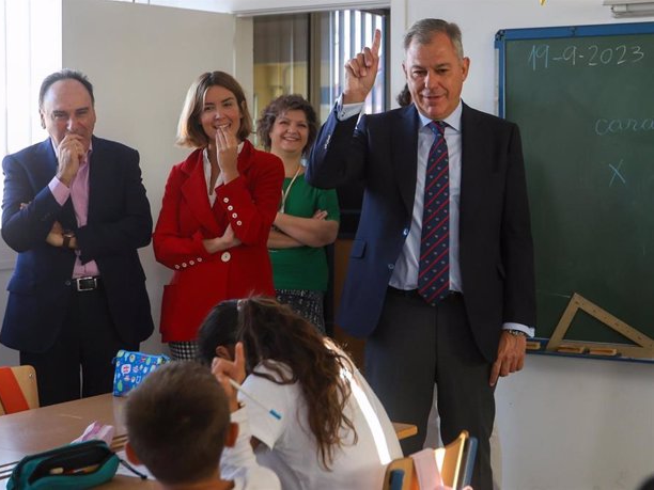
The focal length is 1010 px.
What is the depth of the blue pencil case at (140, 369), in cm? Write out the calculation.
Edge pixels: (114, 360), (170, 360)
Actual size ≈ 17.4 cm
Size in the image = 170 - 114 = 56 px
Distance = focal length × actual size / size in the image = 1010 × 17.4 / 56 = 313.8 cm
